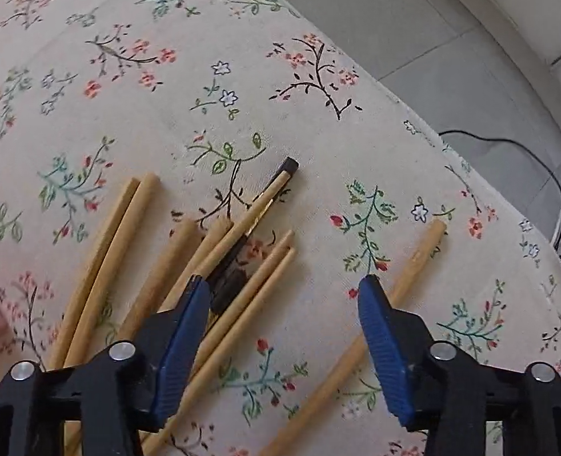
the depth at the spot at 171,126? about 16.2 centimeters
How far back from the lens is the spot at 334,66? about 17.6 centimeters
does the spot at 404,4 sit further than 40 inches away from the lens no
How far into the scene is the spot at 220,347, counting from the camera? about 14.8 centimeters
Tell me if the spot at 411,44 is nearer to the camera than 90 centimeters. yes
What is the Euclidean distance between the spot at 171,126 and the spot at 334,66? about 9.3 centimeters
